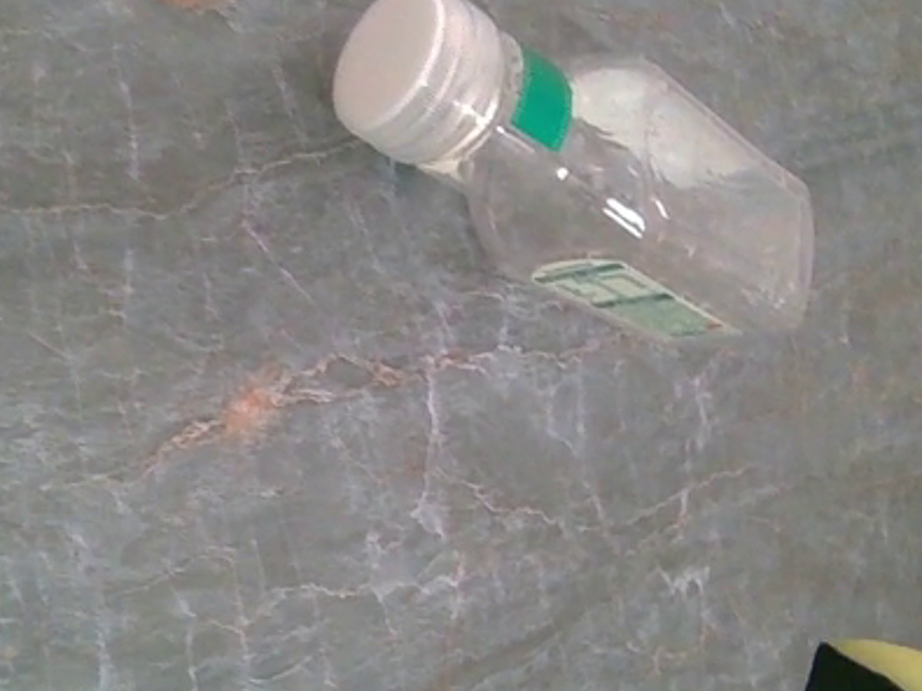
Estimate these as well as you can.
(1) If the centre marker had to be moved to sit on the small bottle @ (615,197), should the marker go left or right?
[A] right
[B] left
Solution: A
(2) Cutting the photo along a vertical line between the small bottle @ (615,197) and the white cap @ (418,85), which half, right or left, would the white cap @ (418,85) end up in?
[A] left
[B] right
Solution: A
